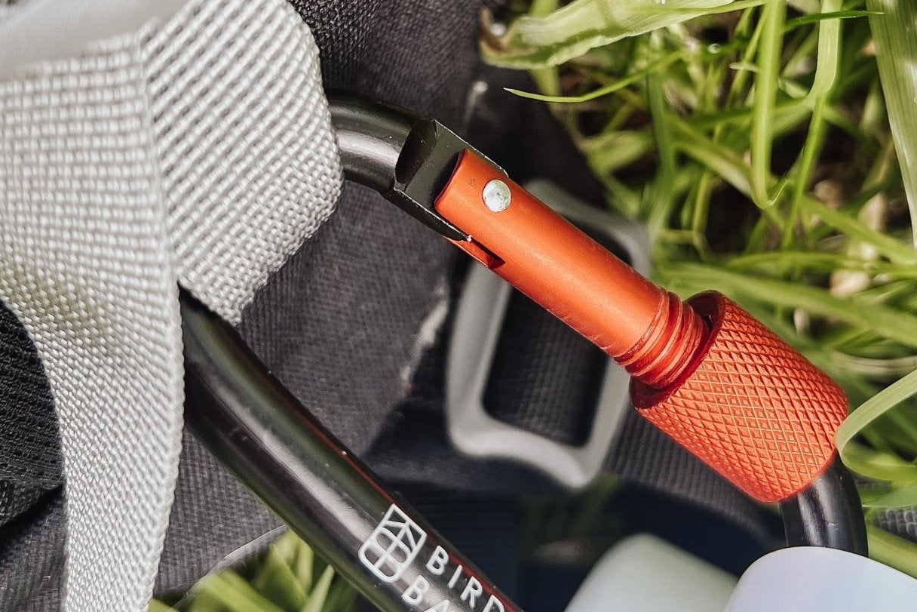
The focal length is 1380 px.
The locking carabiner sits thirteen centimetres from the camera.
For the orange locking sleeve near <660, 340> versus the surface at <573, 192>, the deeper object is the surface at <573, 192>.
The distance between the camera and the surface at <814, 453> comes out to fourteen centimetres.
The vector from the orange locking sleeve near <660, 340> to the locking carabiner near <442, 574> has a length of three centimetres.
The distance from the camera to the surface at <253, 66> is eleven centimetres.
